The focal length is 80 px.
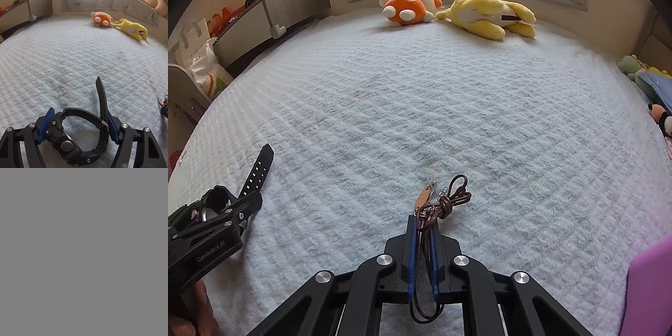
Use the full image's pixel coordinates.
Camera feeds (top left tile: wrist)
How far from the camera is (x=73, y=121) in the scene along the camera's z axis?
11.3 cm

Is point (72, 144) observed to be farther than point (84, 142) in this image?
No

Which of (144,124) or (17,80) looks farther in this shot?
(17,80)

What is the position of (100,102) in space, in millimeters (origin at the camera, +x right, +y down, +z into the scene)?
(23, 27, 117)

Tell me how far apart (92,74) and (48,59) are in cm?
11.8

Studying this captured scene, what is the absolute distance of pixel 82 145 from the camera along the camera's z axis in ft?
0.307

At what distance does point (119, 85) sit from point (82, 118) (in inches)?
3.91

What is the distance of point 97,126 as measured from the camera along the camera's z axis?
0.090 metres

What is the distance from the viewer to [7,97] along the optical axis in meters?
0.121

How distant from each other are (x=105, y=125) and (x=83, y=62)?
146 millimetres

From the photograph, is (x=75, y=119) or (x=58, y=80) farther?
(x=58, y=80)

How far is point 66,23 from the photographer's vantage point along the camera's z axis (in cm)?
42.3

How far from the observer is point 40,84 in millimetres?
148

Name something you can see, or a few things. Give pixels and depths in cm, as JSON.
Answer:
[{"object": "black wristwatch", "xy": [78, 139], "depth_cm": 9.9}, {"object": "bed", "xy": [65, 53], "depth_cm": 20.8}]

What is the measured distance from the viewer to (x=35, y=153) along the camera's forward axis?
3.7cm

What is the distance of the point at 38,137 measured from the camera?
0.185 ft

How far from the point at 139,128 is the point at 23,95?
0.726 ft

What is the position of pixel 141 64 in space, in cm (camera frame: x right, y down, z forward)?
(18.4, -6.3, 21.7)
